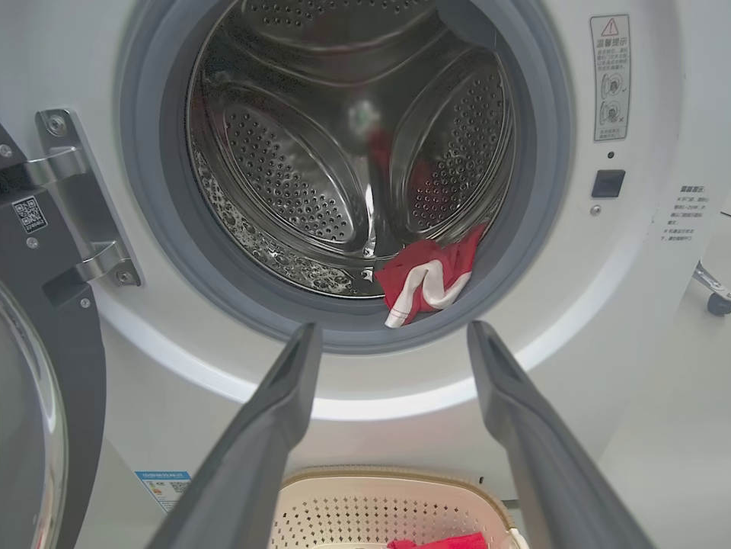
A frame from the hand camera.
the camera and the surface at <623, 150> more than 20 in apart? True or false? False
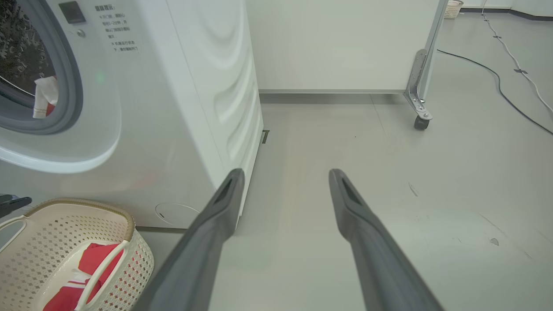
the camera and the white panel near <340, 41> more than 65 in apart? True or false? False
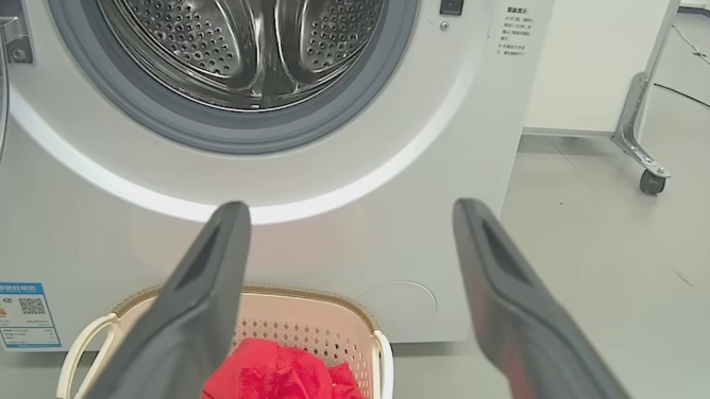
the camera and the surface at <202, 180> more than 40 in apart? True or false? False
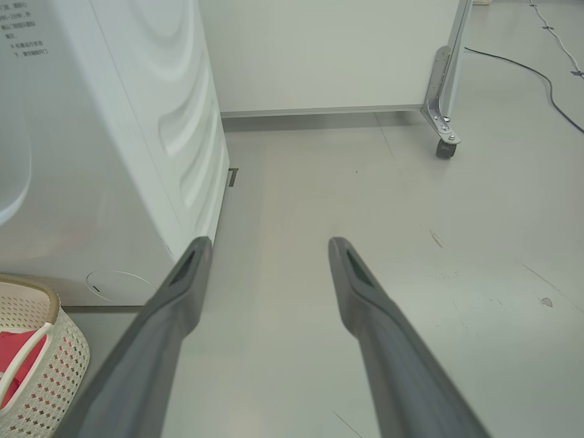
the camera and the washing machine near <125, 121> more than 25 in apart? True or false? False
